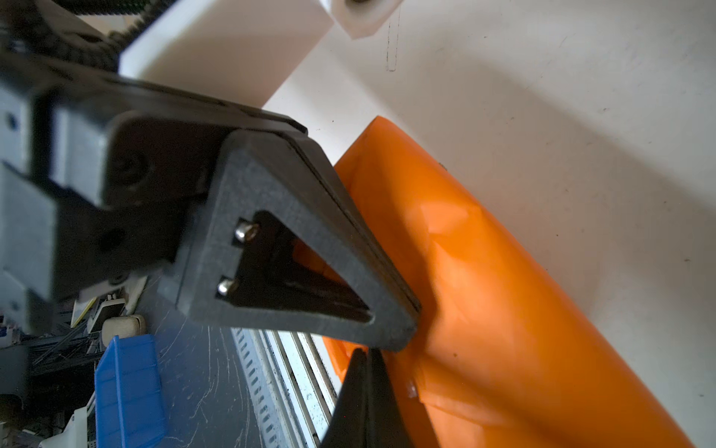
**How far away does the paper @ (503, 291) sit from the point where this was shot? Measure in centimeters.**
7.7 cm

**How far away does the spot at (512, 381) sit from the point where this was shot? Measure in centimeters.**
7.4 cm

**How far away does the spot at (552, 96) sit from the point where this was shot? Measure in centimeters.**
18.3 cm

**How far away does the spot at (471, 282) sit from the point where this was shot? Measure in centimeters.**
8.1 cm

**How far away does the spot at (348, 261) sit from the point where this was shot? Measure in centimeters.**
7.8 cm

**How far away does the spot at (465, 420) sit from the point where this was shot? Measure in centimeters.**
8.0 cm

